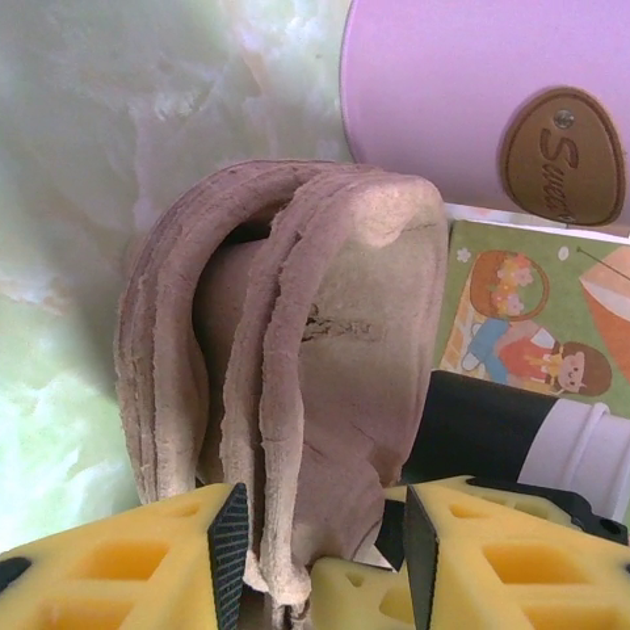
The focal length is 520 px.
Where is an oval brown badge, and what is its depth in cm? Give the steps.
Location: (562, 163)
Endpoints: (500, 156), (622, 156)
Apparent size = 622 − 500 = 122 px
True size ≈ 3.7 cm
Distance = focal length × true size / apparent size = 520 × 3.7 / 122 = 15.8 cm
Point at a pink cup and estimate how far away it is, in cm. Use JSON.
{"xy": [448, 79], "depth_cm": 17.5}
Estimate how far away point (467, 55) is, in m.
0.169
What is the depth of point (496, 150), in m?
0.175
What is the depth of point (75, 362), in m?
0.146
